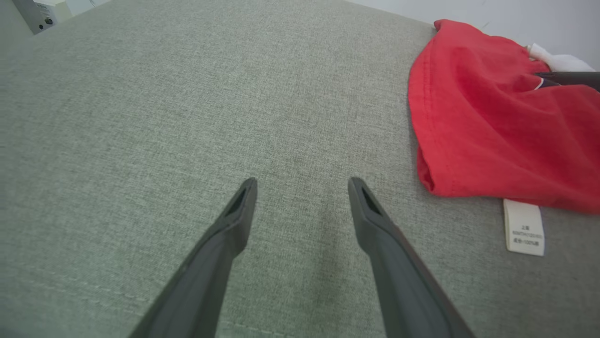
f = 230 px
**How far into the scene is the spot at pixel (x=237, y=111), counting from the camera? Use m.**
About 0.151 m.

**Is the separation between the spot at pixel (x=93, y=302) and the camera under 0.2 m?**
Yes.

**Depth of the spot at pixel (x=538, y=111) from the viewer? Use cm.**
About 15.5 cm.

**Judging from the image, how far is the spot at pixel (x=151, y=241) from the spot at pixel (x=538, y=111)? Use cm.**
About 26.7 cm.

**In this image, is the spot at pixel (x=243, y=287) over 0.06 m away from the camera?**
Yes.

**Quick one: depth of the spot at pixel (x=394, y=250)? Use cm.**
About 6.8 cm.

